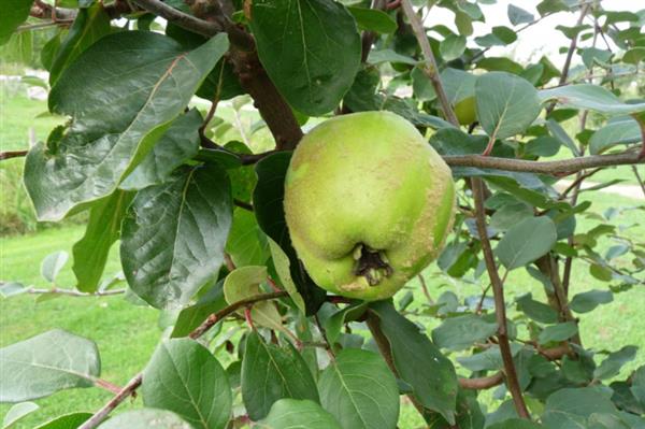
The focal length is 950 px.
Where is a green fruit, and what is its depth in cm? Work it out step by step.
Pixel: (368, 204)
Opposite edges: (363, 299), (370, 112)
Size in pixels = sqrt((370 - 363)^2 + (299 - 112)^2) = 187 px
Real size: about 8.6 cm
Depth = focal length * real size / size in pixels = 950 * 8.6 / 187 = 43.7 cm
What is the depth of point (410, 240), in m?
0.43
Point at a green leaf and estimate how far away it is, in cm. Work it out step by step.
Pixel: (113, 115)
Opposite edges: (33, 203), (218, 36)
Size in pixels = sqrt((218 - 33)^2 + (203 - 36)^2) = 249 px
Real size: about 10.7 cm
Depth = focal length * real size / size in pixels = 950 * 10.7 / 249 = 40.8 cm
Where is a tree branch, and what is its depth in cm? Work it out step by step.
Pixel: (497, 300)
Opposite edges: (473, 177), (520, 416)
Size in pixels = sqrt((520 - 473)^2 + (416 - 177)^2) = 244 px
Real size: about 17.4 cm
Depth = focal length * real size / size in pixels = 950 * 17.4 / 244 = 67.7 cm
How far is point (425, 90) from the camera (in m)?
0.79
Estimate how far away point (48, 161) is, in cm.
39.6
